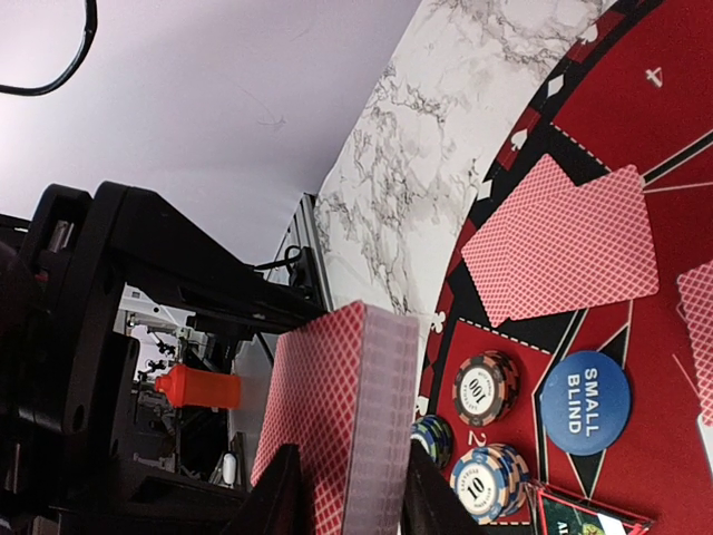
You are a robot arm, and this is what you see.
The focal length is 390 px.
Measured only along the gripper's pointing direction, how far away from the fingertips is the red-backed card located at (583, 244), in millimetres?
92mm

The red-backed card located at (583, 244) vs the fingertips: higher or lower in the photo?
higher

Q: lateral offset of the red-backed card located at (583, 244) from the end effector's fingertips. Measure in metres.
0.117m right

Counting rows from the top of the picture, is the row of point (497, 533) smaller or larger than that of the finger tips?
larger

